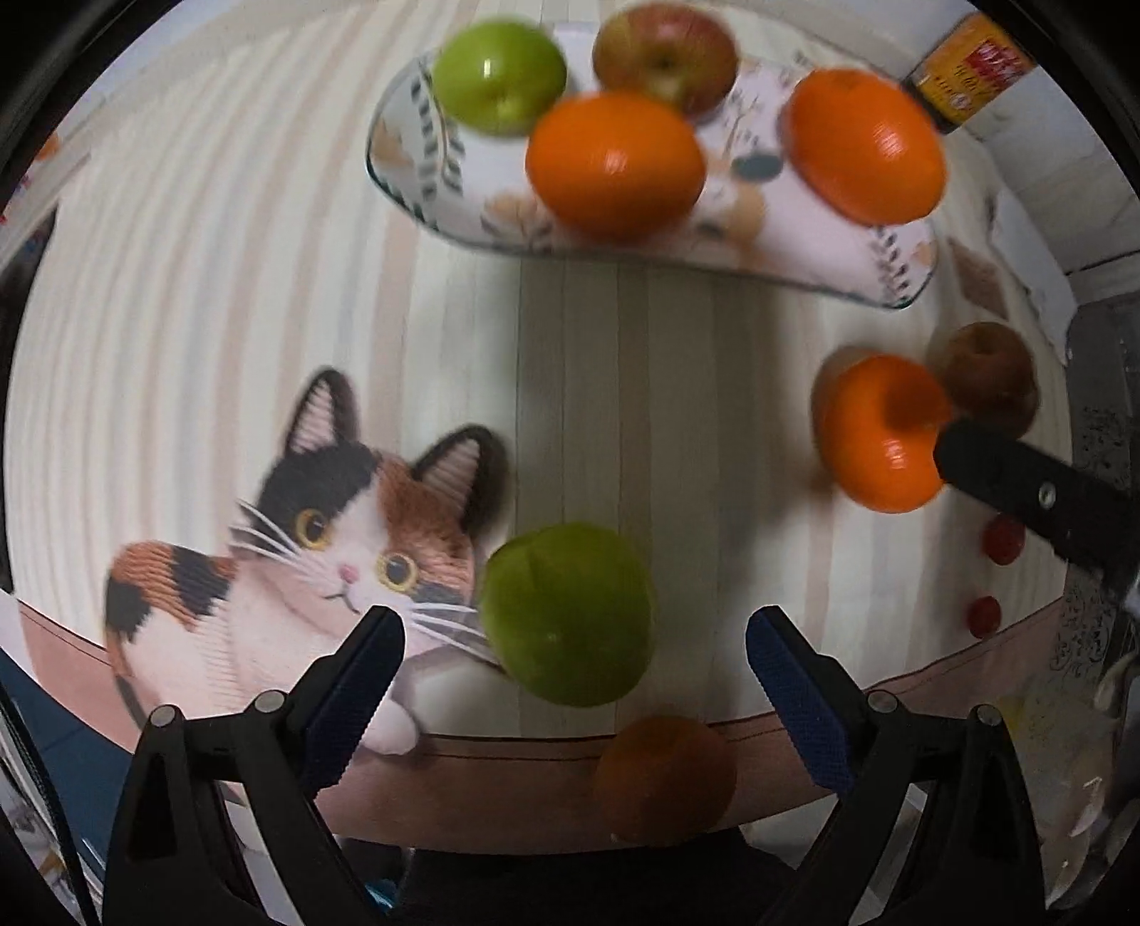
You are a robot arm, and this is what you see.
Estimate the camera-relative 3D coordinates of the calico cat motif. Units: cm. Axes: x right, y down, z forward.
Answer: -8.6, 1.7, 15.2
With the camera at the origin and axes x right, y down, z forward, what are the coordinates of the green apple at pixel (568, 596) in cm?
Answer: -0.1, 3.0, 11.3
